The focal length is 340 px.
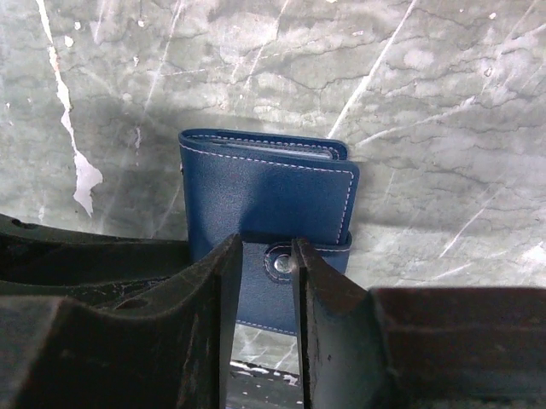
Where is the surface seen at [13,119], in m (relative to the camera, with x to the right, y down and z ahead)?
(-0.134, -0.042, 0.167)

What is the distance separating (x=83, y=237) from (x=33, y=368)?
0.13 meters

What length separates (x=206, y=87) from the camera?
14.2cm

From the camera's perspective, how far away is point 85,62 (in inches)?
5.74

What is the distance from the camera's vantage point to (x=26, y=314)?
3.1 centimetres

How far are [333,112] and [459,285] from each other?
0.11 metres

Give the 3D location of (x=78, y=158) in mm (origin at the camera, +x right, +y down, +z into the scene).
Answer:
(-104, -22, 172)

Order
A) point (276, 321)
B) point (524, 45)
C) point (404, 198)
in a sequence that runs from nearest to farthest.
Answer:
point (524, 45) < point (404, 198) < point (276, 321)

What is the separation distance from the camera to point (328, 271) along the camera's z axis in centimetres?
9.9

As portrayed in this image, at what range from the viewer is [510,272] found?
0.16 m

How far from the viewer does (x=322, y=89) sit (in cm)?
13.5

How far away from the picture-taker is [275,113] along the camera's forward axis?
0.14m

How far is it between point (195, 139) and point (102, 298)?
2.80 inches

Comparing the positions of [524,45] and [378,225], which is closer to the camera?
[524,45]

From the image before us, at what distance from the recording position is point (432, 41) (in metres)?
0.12

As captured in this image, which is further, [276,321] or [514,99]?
[276,321]

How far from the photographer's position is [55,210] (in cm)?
19.3

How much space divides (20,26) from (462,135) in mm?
191

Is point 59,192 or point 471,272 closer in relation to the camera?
point 471,272

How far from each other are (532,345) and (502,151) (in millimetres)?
126

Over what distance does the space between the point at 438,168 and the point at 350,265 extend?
0.216ft

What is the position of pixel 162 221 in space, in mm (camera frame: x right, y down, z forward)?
(-64, 11, 183)

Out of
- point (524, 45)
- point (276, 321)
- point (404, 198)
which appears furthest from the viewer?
point (276, 321)
